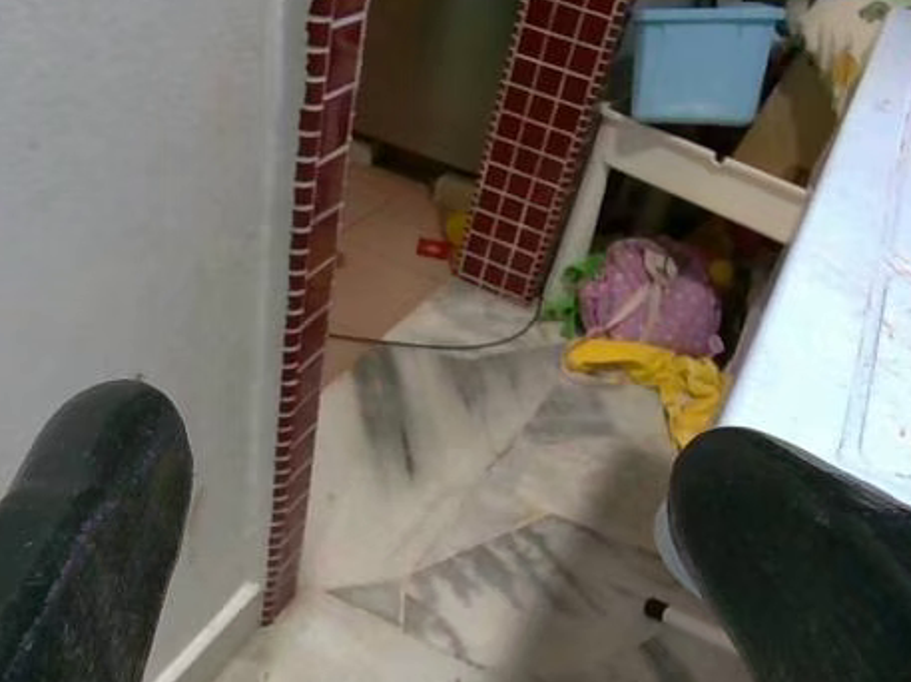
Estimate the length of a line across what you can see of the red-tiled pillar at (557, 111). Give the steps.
Physical size ≈ 16.7 cm
Endpoints: (501, 94), (593, 122)
Apparent size = √((593 - 501)² + (122 - 94)²) = 96 px
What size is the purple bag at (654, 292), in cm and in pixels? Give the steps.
Physical size ≈ 22.8 cm
Endpoints: (593, 281), (718, 305)
Apparent size = √((718 - 593)² + (305 - 281)²) = 127 px
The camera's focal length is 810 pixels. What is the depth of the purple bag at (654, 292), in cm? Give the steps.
Depth = focal length · physical size / apparent size = 810 · 22.8 / 127 = 145.4 cm
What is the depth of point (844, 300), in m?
0.298
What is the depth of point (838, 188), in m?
0.386
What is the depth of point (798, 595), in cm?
8.0
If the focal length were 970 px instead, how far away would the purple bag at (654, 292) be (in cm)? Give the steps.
Depth = focal length · physical size / apparent size = 970 · 22.8 / 127 = 174.1 cm
